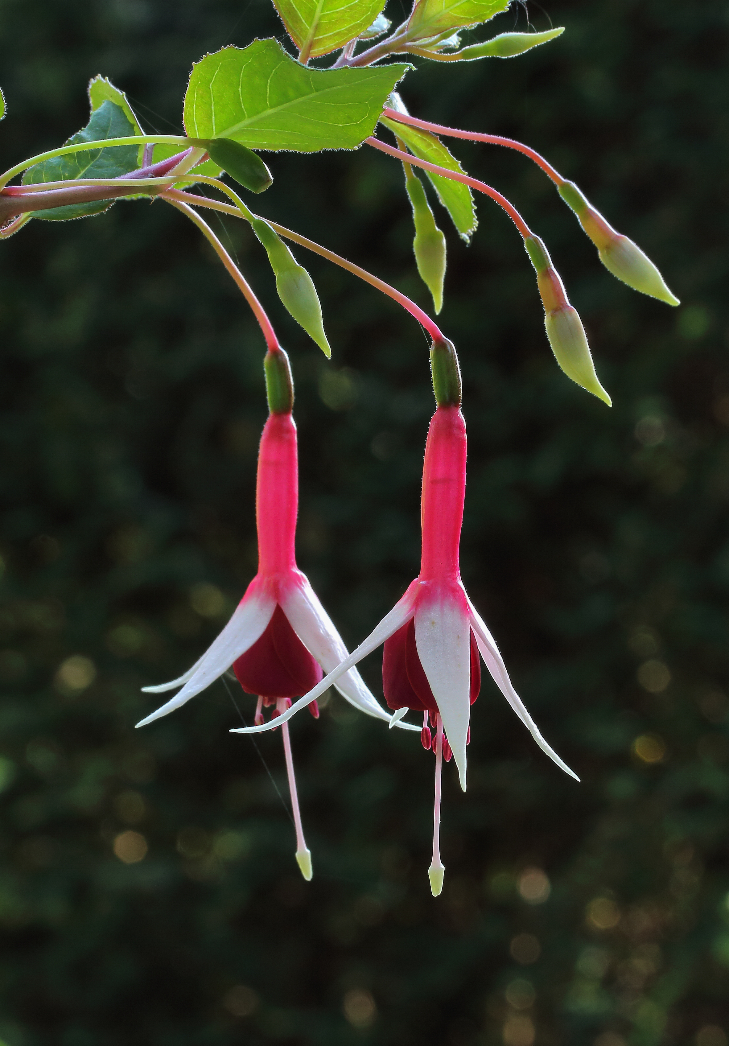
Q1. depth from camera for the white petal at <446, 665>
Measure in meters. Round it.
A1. 0.21 m

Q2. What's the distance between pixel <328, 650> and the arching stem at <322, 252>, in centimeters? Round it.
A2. 6 cm

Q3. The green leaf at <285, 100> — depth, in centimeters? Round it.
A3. 20 cm

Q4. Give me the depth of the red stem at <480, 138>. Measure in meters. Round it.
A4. 0.22 m

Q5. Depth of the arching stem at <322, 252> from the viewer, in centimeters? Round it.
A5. 21 cm

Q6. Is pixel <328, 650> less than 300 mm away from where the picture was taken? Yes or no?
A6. yes

